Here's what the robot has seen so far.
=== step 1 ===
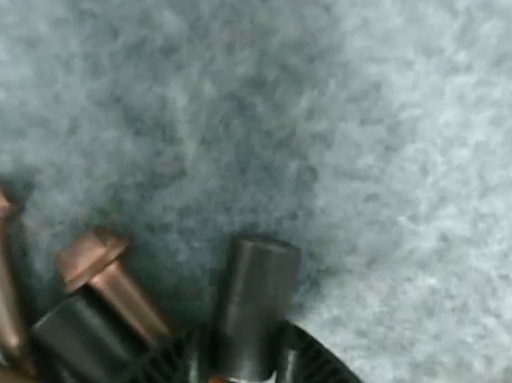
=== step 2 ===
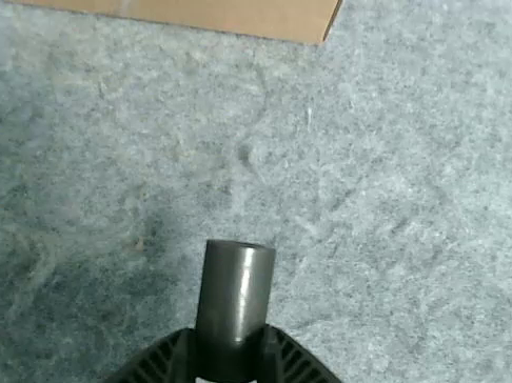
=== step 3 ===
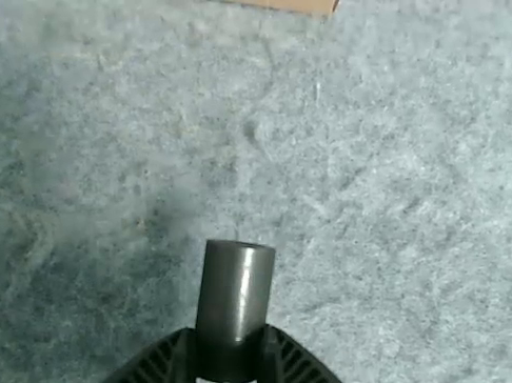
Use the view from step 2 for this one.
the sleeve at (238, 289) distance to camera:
123 millimeters
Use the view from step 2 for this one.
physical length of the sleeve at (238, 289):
37 millimeters
